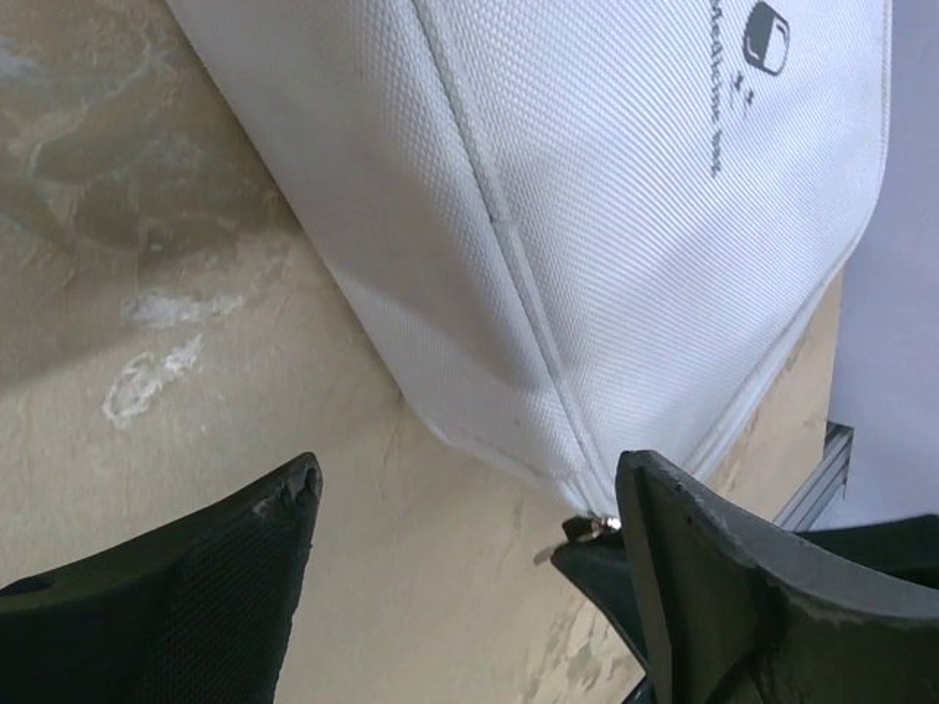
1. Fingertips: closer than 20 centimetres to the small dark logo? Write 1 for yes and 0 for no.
1
